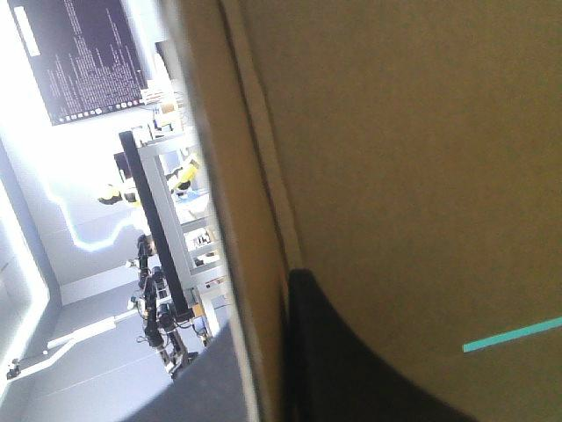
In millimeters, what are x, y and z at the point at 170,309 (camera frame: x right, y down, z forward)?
(-424, 476, 1734)

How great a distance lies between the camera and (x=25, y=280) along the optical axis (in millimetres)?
3852

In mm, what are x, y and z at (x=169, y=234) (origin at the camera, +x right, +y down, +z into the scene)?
(-391, 162, 1569)

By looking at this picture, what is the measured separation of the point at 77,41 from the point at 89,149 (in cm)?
95.1

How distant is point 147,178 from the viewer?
149.1 centimetres

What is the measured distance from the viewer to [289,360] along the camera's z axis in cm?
9.5

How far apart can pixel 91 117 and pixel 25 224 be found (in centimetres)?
115.0

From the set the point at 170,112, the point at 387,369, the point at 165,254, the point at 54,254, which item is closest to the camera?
the point at 387,369

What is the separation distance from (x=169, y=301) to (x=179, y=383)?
1.783 m

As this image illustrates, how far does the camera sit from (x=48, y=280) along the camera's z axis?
4.173 metres

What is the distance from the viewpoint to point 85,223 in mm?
4266

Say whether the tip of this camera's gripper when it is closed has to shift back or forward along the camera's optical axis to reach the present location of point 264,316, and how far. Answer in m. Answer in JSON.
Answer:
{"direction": "back", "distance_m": 0.030}

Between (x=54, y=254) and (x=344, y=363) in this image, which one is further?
(x=54, y=254)

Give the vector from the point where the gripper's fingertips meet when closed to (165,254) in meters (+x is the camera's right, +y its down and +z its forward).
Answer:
(-0.408, 0.205, 1.459)

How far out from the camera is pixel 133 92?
3.964m

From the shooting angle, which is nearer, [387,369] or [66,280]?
[387,369]

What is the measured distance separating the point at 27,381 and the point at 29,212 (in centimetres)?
151.0

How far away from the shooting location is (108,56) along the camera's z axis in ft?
12.540

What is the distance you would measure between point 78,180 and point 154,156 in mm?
3004

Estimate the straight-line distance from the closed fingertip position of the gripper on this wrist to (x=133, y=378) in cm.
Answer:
361.3

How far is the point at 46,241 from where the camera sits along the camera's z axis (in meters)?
4.219

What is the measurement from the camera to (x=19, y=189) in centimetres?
401.1

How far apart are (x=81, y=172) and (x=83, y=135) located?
35.5cm

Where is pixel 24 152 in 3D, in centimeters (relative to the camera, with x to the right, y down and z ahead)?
(-227.4, -33.1, 393.9)

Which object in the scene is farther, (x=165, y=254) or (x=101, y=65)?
(x=101, y=65)

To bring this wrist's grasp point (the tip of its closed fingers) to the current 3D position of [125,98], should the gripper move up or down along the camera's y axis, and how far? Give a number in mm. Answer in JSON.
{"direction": "up", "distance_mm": 861}

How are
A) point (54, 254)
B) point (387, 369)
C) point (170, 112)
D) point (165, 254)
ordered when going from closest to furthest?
point (387, 369) → point (165, 254) → point (170, 112) → point (54, 254)
